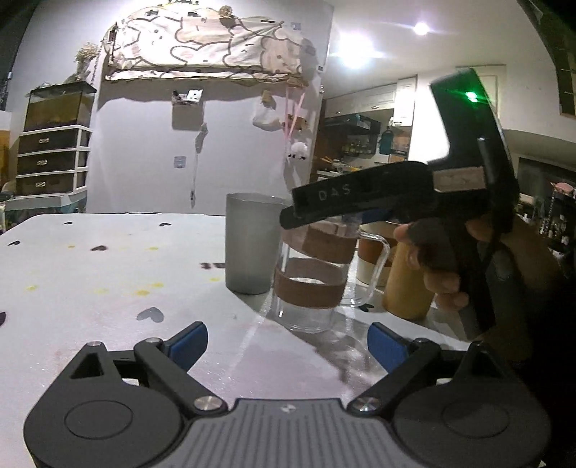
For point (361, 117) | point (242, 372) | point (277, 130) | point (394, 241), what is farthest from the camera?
point (361, 117)

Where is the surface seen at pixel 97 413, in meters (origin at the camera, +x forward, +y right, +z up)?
(0.046, -0.047, -0.037)

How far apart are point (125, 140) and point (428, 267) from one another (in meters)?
1.27

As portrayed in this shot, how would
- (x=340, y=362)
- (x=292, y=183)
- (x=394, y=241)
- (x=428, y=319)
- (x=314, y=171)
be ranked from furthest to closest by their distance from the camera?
(x=314, y=171) > (x=292, y=183) > (x=394, y=241) > (x=428, y=319) > (x=340, y=362)

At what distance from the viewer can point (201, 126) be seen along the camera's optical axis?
1.07m

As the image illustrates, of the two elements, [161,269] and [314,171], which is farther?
[314,171]

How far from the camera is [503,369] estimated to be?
66 mm

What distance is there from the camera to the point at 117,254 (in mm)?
360

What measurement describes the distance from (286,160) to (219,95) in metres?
0.47

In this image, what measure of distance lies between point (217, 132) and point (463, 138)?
1210 mm

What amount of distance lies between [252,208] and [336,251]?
10.0cm

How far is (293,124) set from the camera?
1.20m

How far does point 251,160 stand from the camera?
1.22 m

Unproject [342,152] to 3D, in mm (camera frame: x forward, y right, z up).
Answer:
(3458, 758, 1548)

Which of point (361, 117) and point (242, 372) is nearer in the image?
point (242, 372)

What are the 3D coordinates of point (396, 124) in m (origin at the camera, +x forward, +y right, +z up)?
(2.030, 0.966, 1.237)

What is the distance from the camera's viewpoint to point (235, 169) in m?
1.21

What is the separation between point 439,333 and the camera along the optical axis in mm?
283

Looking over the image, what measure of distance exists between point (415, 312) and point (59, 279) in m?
0.45

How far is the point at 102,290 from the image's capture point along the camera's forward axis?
0.846 feet

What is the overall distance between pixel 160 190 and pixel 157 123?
320mm

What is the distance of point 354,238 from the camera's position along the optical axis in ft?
0.78
